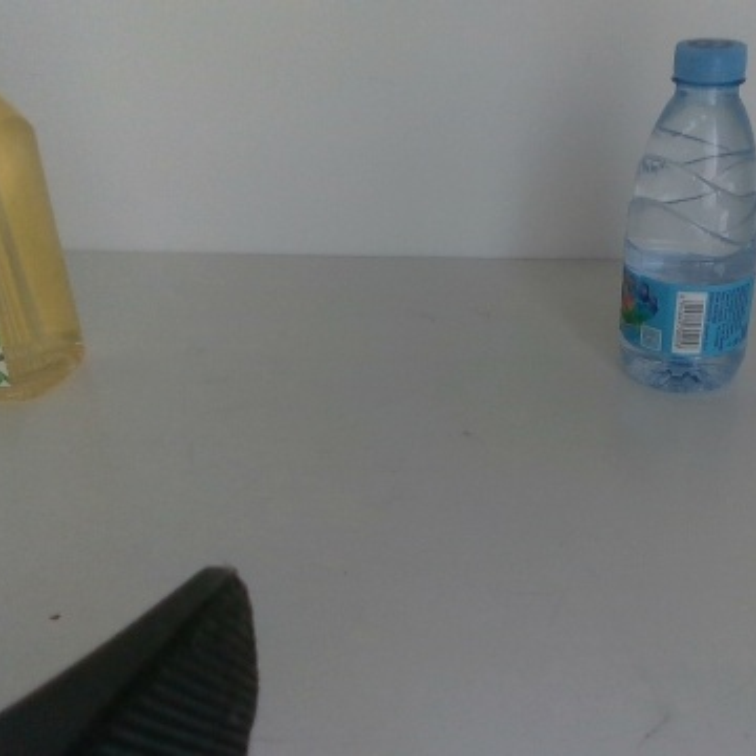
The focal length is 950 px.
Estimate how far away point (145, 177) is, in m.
0.625
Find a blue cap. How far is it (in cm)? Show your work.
Pixel: (708, 61)
Opposite edges: (675, 63), (744, 63)
Apparent span = 744 − 675 = 69 px
Physical span ≈ 3.0 cm
Depth = focal length × physical span / apparent span = 950 × 3.0 / 69 = 41.3 cm
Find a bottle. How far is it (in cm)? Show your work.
Pixel: (694, 213)
Opposite edges: (673, 392), (717, 41)
Apparent span = √((717 − 673)² + (392 − 41)²) = 354 px
Physical span ≈ 16.7 cm
Depth = focal length × physical span / apparent span = 950 × 16.7 / 354 = 44.8 cm
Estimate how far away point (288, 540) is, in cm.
38.2
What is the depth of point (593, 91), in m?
0.593
